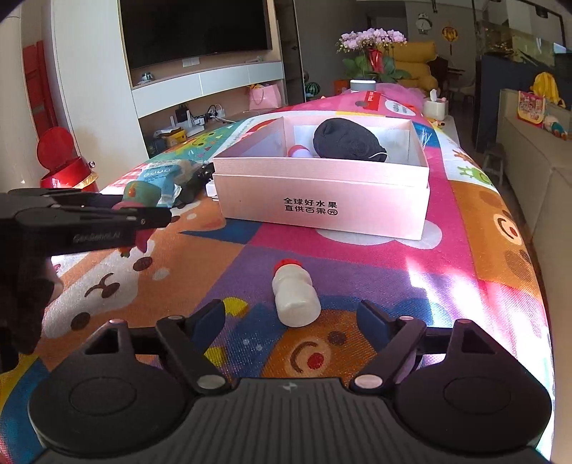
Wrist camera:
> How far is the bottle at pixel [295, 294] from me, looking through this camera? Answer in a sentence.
The distance from the camera to the bottle at pixel [295, 294] is 152 mm.
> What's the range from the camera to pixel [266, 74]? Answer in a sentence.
In camera coordinates, pixel [266, 74] has a depth of 2184 mm.
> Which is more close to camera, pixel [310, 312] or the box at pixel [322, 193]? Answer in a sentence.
Out of pixel [310, 312] and the box at pixel [322, 193], closest to the camera is pixel [310, 312].
